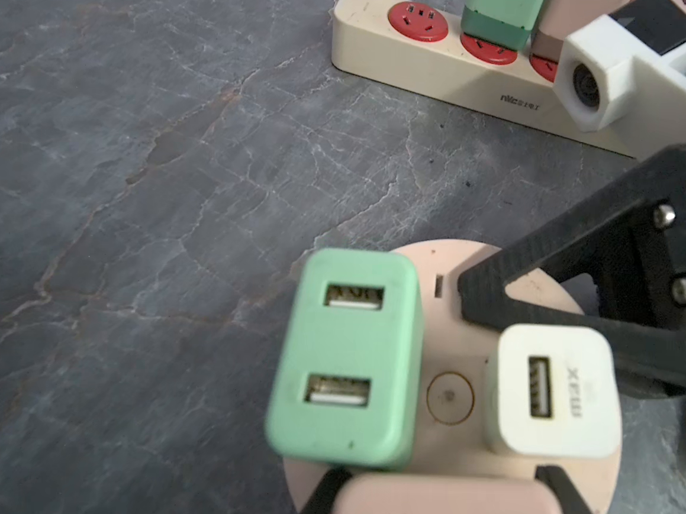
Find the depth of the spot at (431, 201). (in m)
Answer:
Roughly 0.203 metres.
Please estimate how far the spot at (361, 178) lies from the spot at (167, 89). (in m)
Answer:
roughly 0.111 metres
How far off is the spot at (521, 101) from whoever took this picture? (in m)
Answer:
0.229 metres from the camera.
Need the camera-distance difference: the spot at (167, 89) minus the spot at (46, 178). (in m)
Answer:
The spot at (167, 89) sits 0.034 metres further back.
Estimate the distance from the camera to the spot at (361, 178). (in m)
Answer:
0.209 metres or so.
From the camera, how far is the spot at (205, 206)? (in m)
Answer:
Roughly 0.197 metres from the viewpoint.
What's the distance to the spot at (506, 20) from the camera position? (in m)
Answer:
Maybe 0.217 metres.
